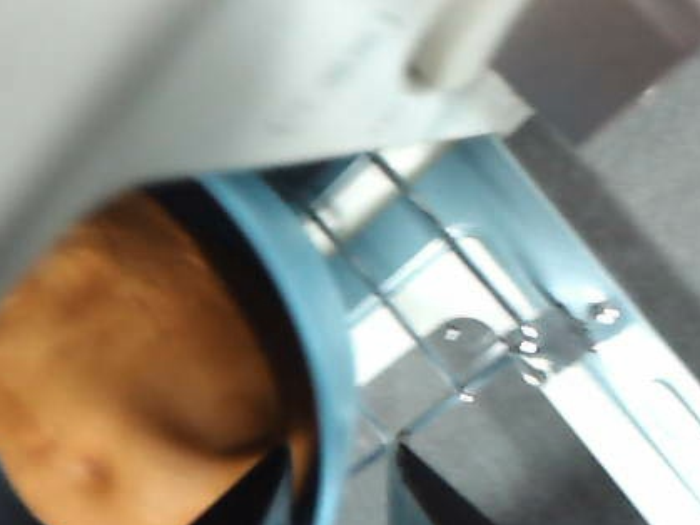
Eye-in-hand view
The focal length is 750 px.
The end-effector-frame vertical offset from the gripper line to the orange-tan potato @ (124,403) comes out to 0.008m up.
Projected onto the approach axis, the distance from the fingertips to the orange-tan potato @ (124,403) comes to 0.007m.
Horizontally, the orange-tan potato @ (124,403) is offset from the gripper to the left.
